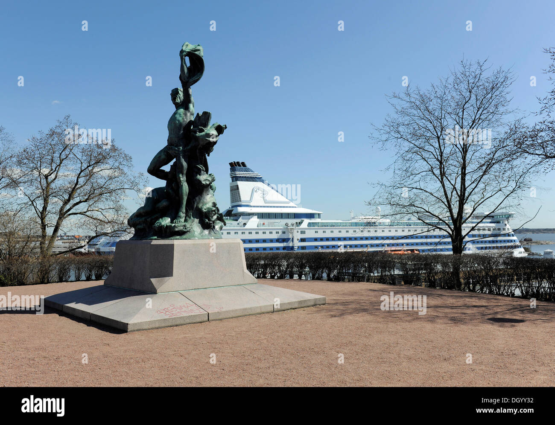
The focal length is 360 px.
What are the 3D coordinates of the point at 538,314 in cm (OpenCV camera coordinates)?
(605, 236, 828)

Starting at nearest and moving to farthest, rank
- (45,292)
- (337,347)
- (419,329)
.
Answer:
1. (337,347)
2. (419,329)
3. (45,292)

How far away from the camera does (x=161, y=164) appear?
10133mm

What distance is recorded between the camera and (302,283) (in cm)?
1552

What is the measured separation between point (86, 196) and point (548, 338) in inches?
865

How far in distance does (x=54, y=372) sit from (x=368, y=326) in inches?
203

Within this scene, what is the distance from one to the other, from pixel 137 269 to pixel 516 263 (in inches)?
456

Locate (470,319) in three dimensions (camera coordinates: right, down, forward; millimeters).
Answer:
(4077, 2266, 7559)

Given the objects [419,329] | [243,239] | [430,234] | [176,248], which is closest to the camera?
[419,329]

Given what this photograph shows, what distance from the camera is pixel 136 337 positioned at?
20.1ft

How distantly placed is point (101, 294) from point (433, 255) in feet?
40.6

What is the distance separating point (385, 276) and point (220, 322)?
10624 mm

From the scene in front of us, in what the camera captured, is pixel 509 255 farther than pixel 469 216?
No

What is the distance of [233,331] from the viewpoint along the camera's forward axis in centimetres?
652

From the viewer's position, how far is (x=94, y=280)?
18.0m

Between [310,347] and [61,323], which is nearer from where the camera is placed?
[310,347]

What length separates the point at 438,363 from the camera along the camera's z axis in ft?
15.4

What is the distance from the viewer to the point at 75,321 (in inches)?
294

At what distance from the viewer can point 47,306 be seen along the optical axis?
934 cm

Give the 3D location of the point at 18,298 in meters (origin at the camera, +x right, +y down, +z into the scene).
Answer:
(-8.24, 2.74, 11.41)

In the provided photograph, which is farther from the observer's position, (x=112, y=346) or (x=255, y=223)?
(x=255, y=223)

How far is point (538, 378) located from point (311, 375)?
8.72 ft
